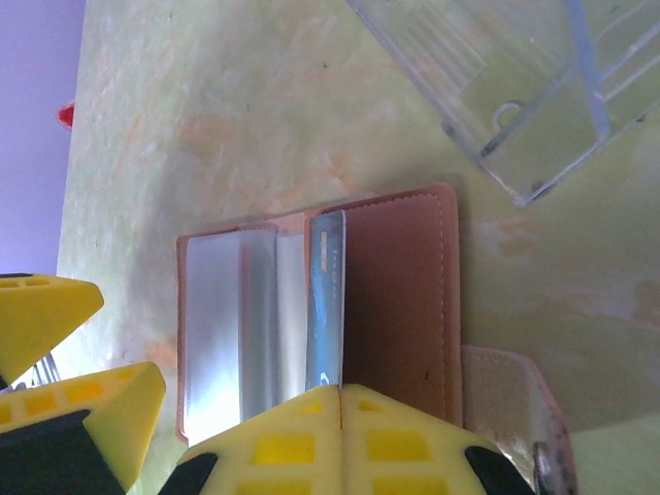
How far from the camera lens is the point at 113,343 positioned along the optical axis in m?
0.316

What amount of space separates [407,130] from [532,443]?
8.7 cm

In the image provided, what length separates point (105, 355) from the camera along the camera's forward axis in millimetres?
331

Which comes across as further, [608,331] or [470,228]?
[470,228]

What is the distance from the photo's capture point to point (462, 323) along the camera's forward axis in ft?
0.335

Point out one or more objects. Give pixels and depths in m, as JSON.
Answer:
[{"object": "blue card", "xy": [326, 299], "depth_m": 0.112}]

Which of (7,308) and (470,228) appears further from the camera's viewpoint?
(7,308)

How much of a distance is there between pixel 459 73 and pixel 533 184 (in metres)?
0.038

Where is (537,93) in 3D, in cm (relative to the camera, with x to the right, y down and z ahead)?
(4.7, -3.6, 9.2)

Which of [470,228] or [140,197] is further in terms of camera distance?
[140,197]

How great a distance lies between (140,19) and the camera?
31.6 cm

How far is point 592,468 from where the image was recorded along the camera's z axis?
0.262ft

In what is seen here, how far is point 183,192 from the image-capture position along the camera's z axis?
0.772 feet

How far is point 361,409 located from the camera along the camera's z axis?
78 millimetres

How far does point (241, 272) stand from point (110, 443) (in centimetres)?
6.9

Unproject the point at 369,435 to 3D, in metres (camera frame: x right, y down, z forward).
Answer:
(0.006, 0.032, 0.069)

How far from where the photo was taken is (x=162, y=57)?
10.84 inches

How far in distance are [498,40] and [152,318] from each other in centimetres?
24.6
